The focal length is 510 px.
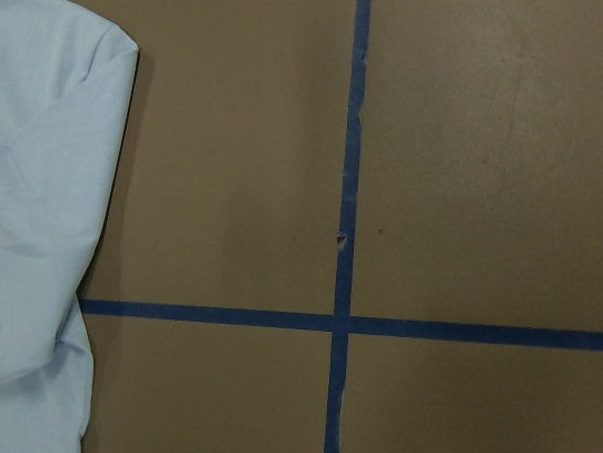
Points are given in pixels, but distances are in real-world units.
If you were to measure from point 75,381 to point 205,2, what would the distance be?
282mm

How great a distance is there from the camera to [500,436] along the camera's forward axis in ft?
0.90

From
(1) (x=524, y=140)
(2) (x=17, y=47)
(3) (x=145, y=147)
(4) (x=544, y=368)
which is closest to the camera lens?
(4) (x=544, y=368)

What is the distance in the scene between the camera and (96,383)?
335 mm

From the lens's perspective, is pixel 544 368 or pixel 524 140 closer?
pixel 544 368

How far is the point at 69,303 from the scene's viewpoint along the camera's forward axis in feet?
1.10

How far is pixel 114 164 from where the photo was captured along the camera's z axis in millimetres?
364

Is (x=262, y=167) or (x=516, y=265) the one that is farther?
(x=262, y=167)

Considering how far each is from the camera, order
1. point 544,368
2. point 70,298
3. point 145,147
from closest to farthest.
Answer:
point 544,368, point 70,298, point 145,147

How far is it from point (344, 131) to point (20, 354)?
25.2cm

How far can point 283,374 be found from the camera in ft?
1.01

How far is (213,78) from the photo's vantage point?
36.5cm

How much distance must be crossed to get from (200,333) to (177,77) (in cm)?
18.4

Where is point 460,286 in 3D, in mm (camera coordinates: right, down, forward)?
(91, 34, 294)

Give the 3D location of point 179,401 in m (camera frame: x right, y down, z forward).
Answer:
(-0.076, 0.109, 0.320)

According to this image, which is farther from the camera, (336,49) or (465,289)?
(336,49)

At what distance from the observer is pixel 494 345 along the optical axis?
0.930 feet

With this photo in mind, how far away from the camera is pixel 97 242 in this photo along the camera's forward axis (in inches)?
13.88

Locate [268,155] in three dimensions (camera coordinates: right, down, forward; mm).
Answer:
(-22, -47, 341)

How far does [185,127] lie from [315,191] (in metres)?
0.11

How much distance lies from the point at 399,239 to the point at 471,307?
5.6cm

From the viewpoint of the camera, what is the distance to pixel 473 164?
307 millimetres

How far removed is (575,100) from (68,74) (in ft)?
1.16
